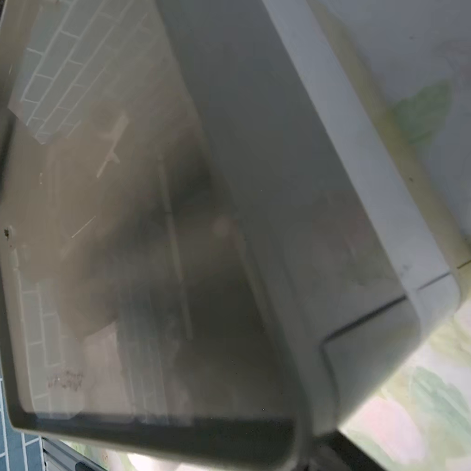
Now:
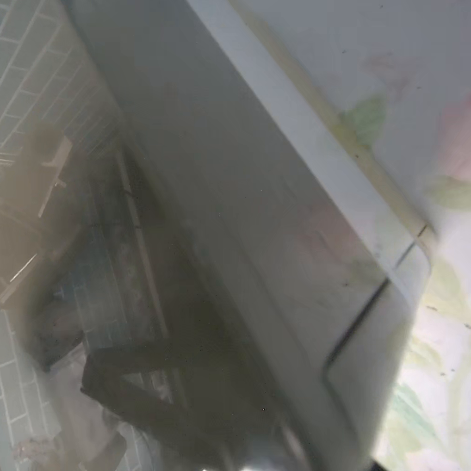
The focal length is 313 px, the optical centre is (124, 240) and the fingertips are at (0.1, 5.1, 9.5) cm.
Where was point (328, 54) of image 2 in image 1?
[394, 40]
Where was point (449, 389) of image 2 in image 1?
out of view
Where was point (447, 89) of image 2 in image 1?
out of view
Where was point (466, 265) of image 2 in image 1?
out of view
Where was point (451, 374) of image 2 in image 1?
out of view
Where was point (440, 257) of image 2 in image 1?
out of view
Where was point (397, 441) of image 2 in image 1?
[437, 445]
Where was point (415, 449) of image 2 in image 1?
[458, 455]
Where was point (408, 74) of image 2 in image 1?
out of view
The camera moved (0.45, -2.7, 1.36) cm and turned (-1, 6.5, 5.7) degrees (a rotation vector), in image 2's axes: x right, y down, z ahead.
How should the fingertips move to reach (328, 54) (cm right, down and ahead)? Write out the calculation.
Same point in image 1: (394, 40)
Lens distortion: small
With the camera's turn undone = (394, 40) rotated by (1, -6.5, -5.7) degrees = (321, 26)
Disparity in y = 26 − 54 = -28 px
Pixels from centre = 26 − 240 = -214 px
Depth = (focal length × move down − pixels from centre × move ahead) ÷ disparity = (313 × (-2.7) − (-214) × 1.36) ÷ (-28) = (-845.1 − (-291.04)) ÷ (-28) = -554.06 ÷ (-28) = 19.8 cm
Right of the camera ≈ 13.0 cm
Down from the camera ≈ -11.0 cm
From the fingertips = (right, down, depth) − fingertips = (13.0, -11.0, 19.8) − (0.1, 5.1, 9.5) = (12.9, -16.1, 10.3) cm
Between the fingers? no
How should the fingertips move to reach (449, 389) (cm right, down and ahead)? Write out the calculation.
Same point in image 1: out of view, so can't triangulate
Estimated depth ≈ 18.7 cm
Right of the camera ≈ 19.6 cm
Down from the camera ≈ 8.3 cm
From the fingertips = (right, down, depth) − fingertips = (19.6, 8.3, 18.7) − (0.1, 5.1, 9.5) = (19.5, 3.2, 9.2) cm
Between the fingers? no
